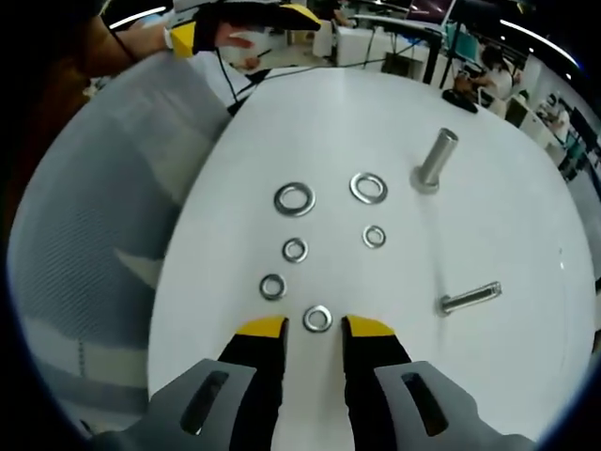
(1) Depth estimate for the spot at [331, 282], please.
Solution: Approximately 13.4cm.
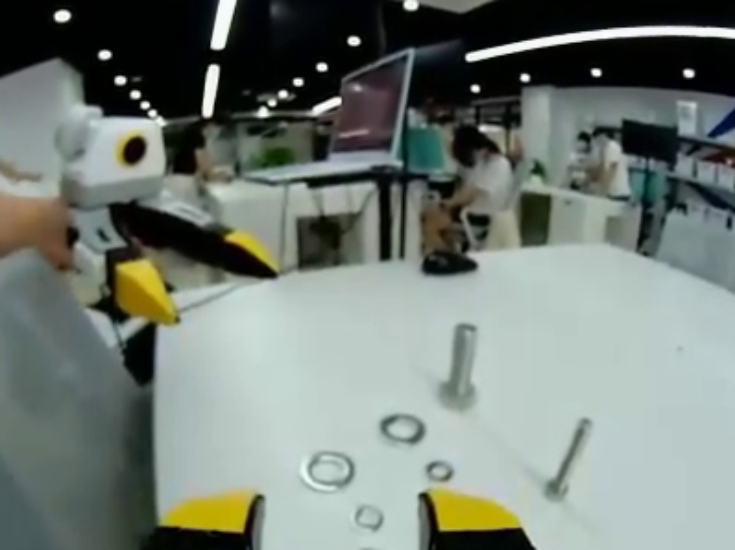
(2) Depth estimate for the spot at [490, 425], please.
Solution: Approximately 27.6cm.
